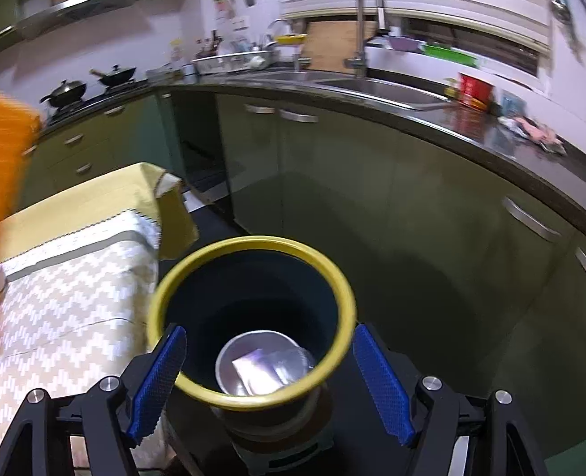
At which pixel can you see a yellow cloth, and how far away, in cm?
(90, 200), 38.9 cm

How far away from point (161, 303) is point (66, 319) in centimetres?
11.9

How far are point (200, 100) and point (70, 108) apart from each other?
116.6cm

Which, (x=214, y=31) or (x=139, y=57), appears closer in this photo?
(x=214, y=31)

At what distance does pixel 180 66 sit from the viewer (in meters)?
1.948

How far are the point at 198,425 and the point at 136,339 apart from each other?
2.371 ft

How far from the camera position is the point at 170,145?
1.731 meters

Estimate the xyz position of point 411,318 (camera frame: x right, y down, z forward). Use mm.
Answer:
(343, 221, 717)

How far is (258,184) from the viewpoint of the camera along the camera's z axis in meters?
1.068

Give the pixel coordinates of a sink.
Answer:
(381, 87)

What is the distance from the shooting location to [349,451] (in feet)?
2.140

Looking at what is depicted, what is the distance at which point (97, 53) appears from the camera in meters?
1.394

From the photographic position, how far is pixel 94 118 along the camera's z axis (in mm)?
1318

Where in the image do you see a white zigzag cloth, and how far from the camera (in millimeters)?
[58,318], 215 millimeters

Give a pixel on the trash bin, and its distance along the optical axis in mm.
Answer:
(253, 321), 429 mm

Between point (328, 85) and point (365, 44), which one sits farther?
point (365, 44)

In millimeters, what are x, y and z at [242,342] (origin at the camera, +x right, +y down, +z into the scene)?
(-80, 169, 419)

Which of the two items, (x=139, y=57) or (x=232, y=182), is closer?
(x=232, y=182)

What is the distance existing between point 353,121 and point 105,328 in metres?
0.618

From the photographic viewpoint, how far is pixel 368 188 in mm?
659

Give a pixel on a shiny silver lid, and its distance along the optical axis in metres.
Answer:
(264,364), 0.399 metres

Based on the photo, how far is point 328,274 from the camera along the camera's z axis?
33.7cm
